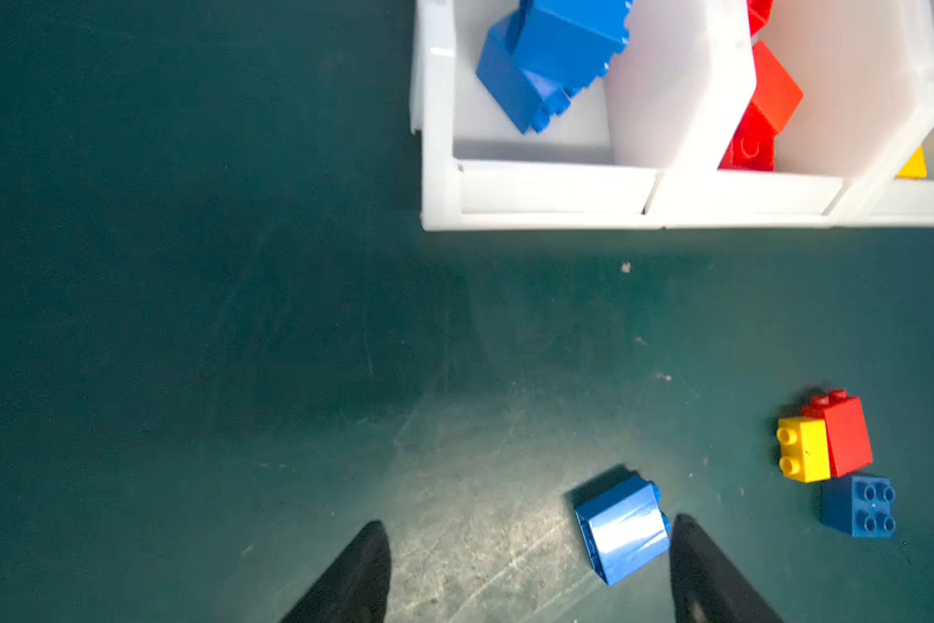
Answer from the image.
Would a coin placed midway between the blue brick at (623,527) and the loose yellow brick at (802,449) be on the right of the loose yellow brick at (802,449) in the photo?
no
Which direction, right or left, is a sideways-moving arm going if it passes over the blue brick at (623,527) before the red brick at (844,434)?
right
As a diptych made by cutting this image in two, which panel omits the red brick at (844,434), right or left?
left
